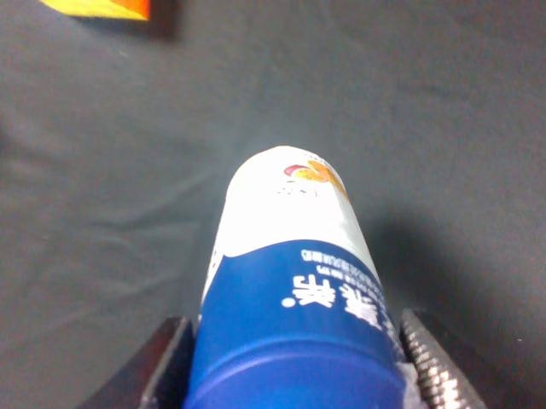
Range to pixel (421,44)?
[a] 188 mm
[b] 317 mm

b

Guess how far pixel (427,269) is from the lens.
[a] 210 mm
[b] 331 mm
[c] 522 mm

b

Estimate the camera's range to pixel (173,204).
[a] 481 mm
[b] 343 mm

b

